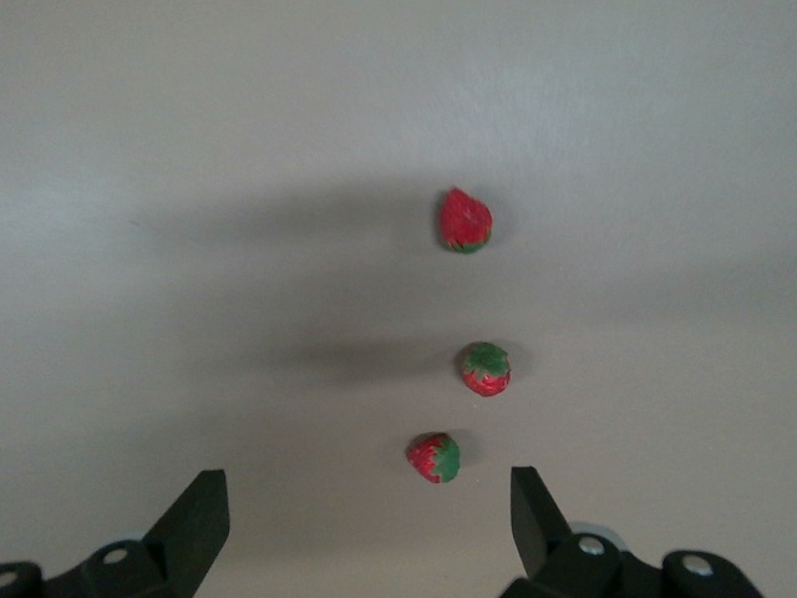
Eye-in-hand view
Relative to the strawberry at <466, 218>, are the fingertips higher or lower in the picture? Lower
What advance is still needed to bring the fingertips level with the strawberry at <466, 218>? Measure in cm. 13.0 cm
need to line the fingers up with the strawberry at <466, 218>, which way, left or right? Right
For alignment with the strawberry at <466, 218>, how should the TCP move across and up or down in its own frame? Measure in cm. Right by 5.0 cm; up by 9.3 cm
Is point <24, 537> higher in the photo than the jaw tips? No
